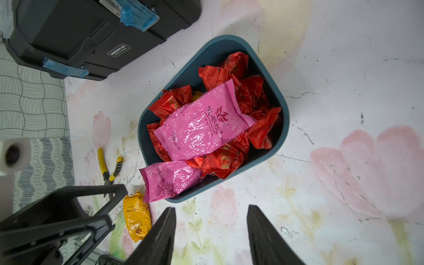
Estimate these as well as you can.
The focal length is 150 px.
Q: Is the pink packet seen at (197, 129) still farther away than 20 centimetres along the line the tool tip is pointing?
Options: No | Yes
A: No
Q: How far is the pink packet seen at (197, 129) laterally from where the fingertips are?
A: Left 0.016 metres
